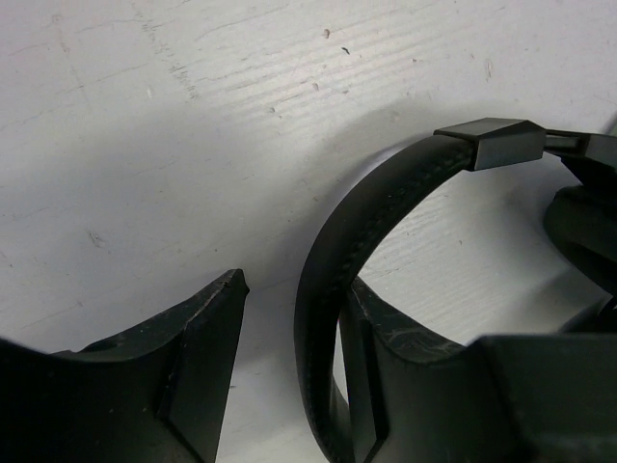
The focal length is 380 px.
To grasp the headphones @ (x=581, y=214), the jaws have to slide right.
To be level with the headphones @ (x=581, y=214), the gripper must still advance 2.1cm.
